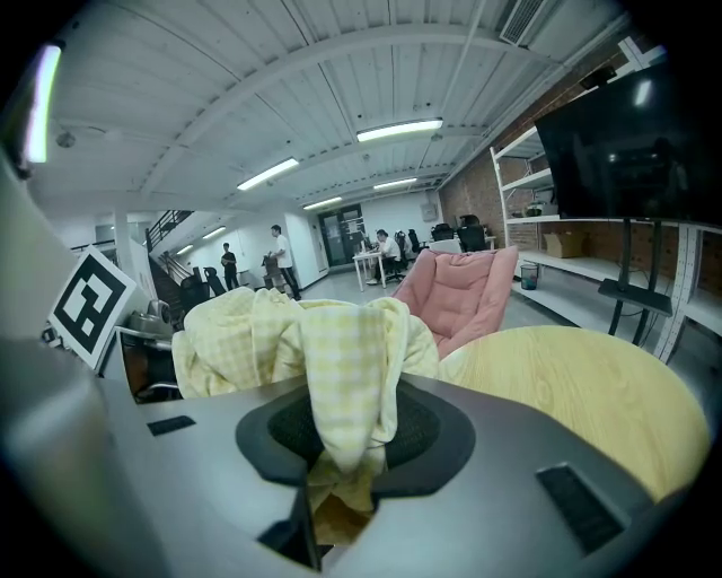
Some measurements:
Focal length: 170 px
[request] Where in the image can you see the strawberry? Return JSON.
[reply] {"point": null}
